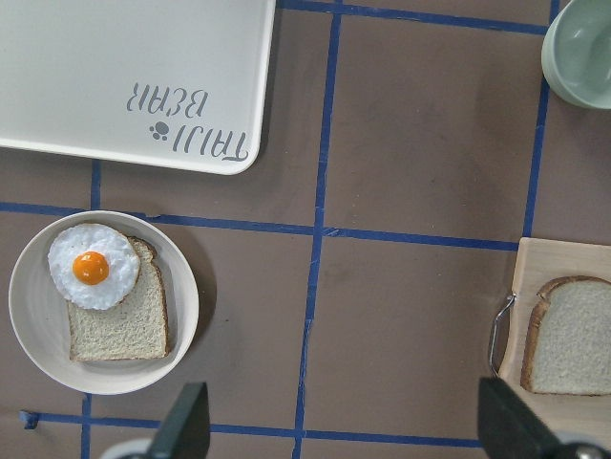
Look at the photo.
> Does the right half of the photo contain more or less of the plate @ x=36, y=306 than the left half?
Less.
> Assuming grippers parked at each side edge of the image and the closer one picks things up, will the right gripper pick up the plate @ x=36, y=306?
No.
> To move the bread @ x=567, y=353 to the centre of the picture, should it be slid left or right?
Left.
